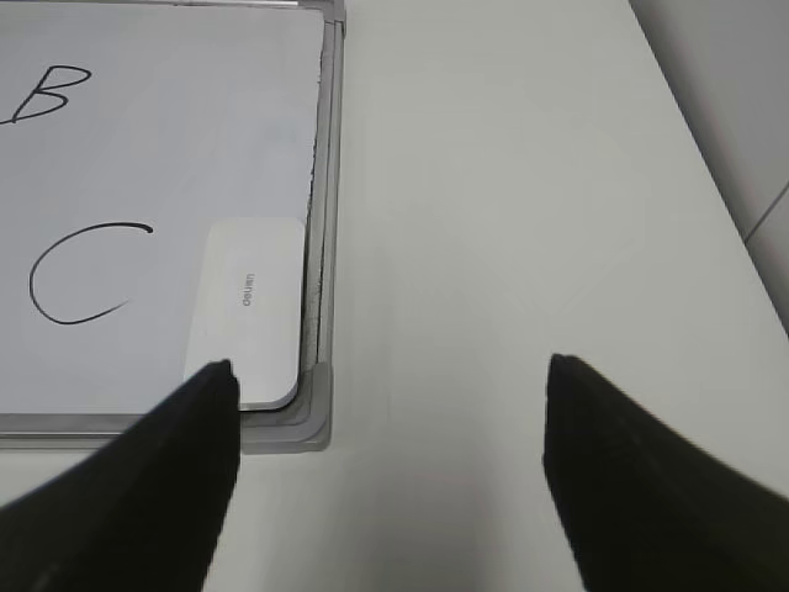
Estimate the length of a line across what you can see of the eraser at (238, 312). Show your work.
True size ≈ 6.1 cm
Edge pixels: (194, 310), (300, 317)
Size in the image = sqrt((300 - 194)^2 + (317 - 310)^2) = 106 px
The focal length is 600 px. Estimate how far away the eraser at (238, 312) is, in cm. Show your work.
Depth = focal length * true size / size in the image = 600 * 6.1 / 106 = 34.5 cm
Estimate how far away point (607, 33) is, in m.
0.62
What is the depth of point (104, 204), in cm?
43.4
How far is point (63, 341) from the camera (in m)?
0.37
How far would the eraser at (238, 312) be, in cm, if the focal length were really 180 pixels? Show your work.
Depth = focal length * true size / size in the image = 180 * 6.1 / 106 = 10.4 cm
